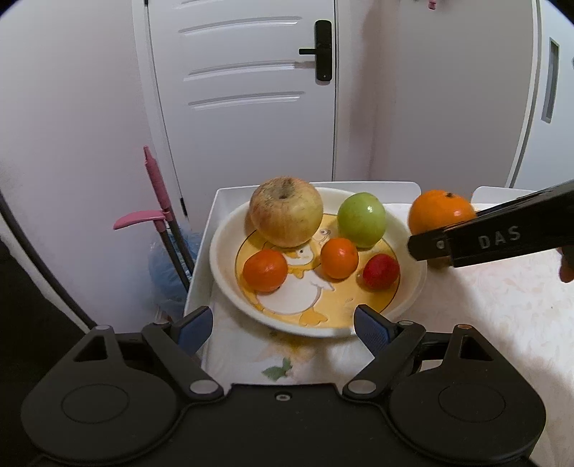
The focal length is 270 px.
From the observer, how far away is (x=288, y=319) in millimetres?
215

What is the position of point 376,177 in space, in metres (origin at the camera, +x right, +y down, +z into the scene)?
(0.444, -0.348, 1.205)

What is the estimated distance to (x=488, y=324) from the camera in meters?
0.200

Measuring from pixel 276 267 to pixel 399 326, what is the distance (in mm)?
134

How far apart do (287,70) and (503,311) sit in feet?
3.611

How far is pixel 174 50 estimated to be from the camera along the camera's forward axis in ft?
2.674

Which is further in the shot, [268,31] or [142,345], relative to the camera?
[268,31]

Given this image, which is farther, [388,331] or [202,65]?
[202,65]

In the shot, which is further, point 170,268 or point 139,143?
point 139,143

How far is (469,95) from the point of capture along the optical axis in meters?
0.461

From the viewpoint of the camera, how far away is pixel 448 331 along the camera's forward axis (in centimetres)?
20.2

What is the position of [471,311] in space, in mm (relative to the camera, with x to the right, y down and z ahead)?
(187, 62, 213)

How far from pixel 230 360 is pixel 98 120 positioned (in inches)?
34.13

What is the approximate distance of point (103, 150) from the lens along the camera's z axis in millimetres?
689

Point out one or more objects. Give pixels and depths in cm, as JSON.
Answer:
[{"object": "yellowish apple", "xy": [286, 212], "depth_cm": 24.2}, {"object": "green apple", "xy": [361, 219], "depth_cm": 25.5}, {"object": "red fruit", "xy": [381, 272], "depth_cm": 22.4}]

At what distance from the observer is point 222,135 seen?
3.616 feet

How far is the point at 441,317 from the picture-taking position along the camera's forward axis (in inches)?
8.43

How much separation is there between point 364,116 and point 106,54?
1097mm
